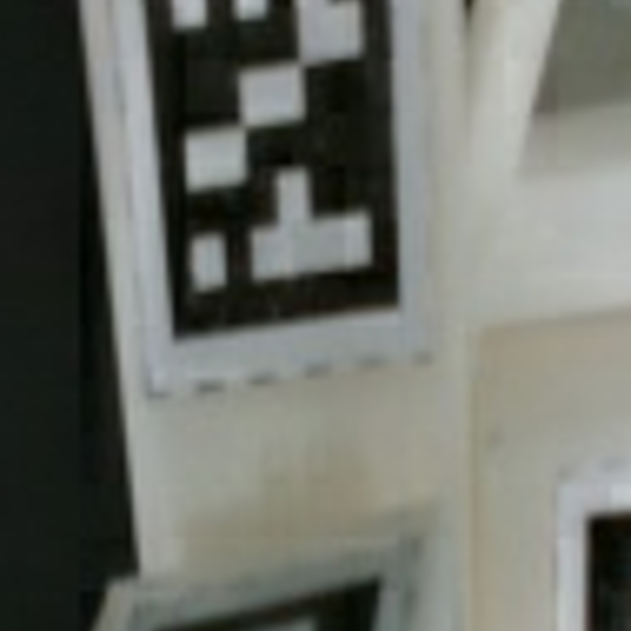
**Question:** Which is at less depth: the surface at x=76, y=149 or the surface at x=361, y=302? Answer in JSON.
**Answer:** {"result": "surface at x=361, y=302"}

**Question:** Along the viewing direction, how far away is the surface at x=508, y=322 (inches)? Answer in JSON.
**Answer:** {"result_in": 4.0}

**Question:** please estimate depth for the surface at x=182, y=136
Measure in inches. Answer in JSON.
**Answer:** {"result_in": 3.5}

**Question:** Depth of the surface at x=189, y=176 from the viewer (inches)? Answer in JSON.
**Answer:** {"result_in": 3.5}

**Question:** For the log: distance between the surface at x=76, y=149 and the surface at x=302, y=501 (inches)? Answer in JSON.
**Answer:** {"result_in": 4.1}

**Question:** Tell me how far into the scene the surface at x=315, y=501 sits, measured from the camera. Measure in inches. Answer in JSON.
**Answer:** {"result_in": 3.8}

